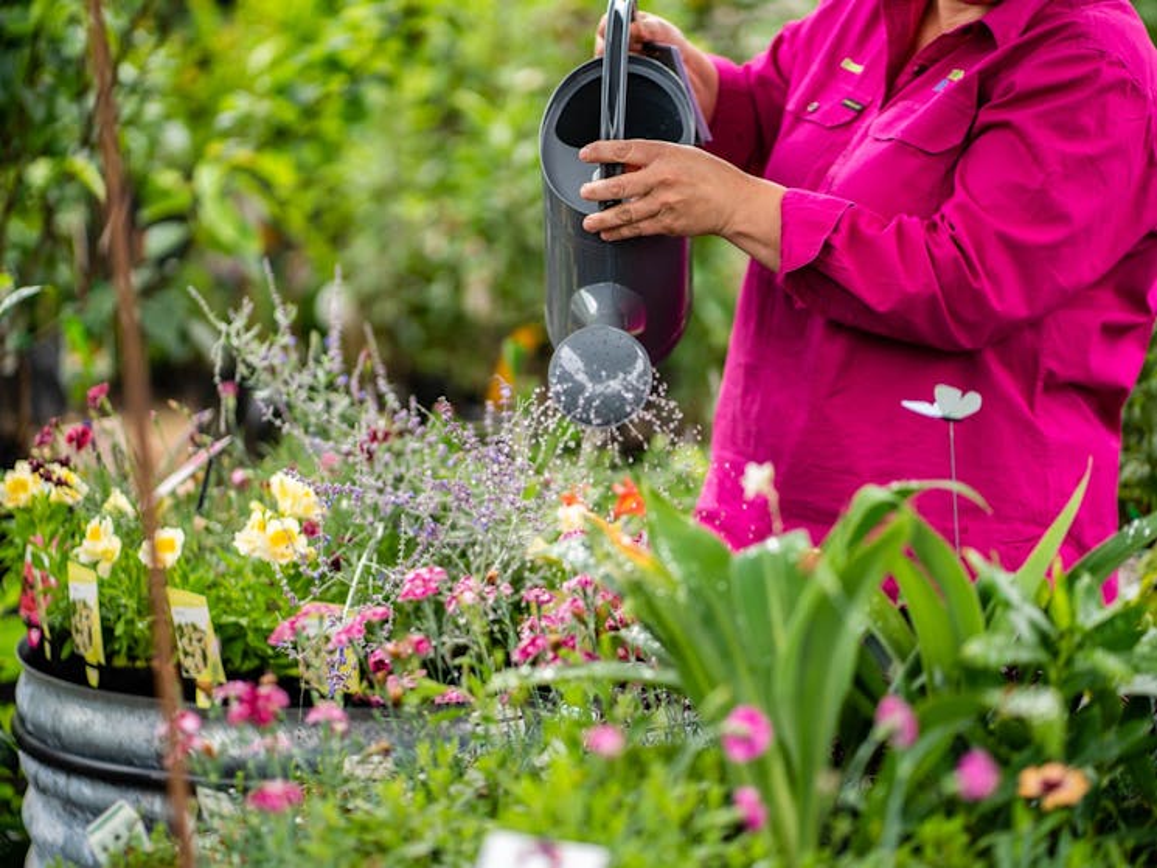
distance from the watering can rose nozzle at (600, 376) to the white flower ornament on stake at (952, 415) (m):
0.3
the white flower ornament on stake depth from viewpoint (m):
1.7
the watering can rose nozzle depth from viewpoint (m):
1.9
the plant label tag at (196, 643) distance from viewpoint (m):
2.0
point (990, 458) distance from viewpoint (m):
2.0
